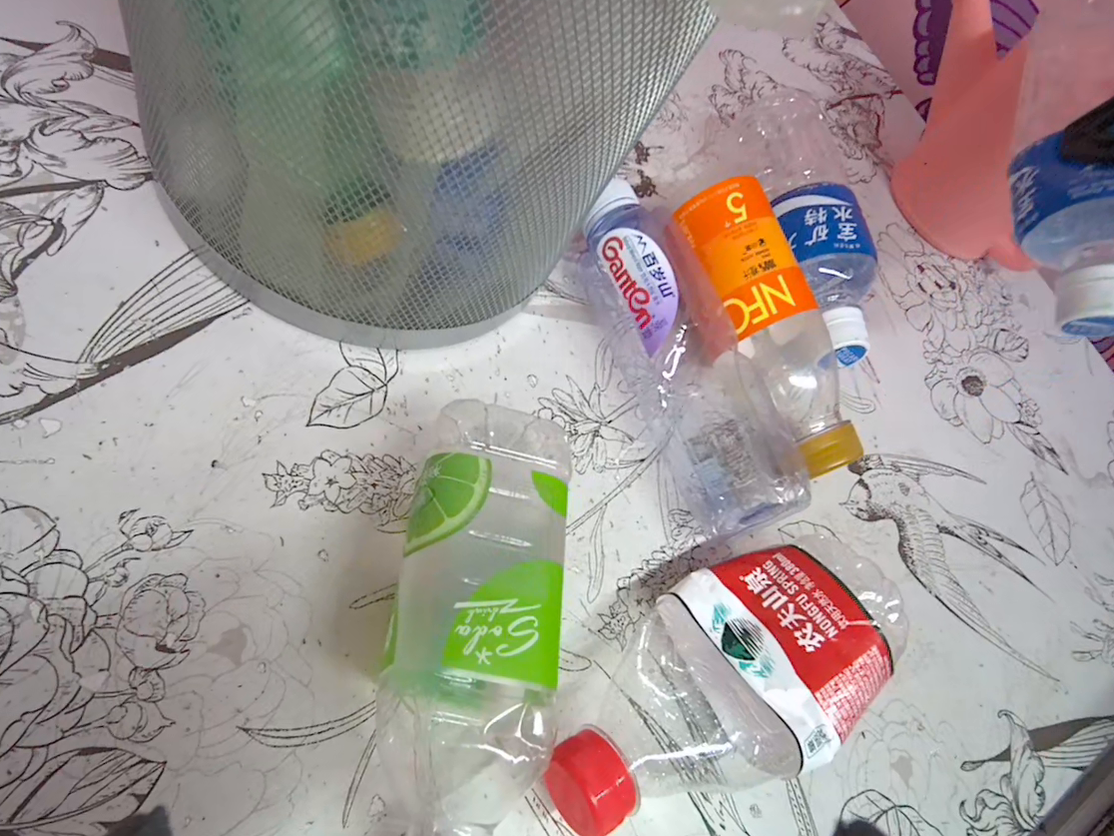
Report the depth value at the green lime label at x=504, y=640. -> roughly 22.1 cm
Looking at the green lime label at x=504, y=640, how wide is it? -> roughly 3.7 cm
